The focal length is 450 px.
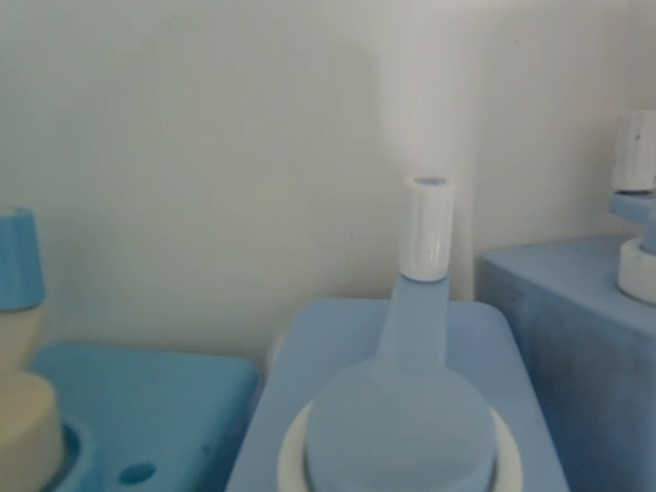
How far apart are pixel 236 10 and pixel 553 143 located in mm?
92

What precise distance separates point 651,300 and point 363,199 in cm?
7.5

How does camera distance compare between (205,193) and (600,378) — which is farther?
(205,193)

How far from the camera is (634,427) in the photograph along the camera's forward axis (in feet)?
0.22

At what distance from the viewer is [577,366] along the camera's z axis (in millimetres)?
81

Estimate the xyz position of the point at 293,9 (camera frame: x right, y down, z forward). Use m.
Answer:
(-0.007, -0.054, 0.118)

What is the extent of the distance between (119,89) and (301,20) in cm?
4.7

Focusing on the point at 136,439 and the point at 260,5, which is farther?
the point at 260,5

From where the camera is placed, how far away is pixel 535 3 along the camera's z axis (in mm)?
120

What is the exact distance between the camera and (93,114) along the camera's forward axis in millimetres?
119

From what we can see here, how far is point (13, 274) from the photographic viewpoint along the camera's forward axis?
10.3 cm

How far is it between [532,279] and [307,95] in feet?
0.23

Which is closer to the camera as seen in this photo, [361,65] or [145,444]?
[145,444]

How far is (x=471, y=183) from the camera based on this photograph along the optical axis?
0.13 m

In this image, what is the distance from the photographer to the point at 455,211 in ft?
0.42

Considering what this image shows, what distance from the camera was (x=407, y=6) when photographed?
0.12 m

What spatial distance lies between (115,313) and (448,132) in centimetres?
10.1

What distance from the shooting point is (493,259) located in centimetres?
12.1

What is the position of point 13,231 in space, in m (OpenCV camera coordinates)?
(-0.063, -0.002, 0.103)

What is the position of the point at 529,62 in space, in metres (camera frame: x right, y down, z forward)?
(0.057, -0.048, 0.123)

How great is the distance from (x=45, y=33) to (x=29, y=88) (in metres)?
0.01
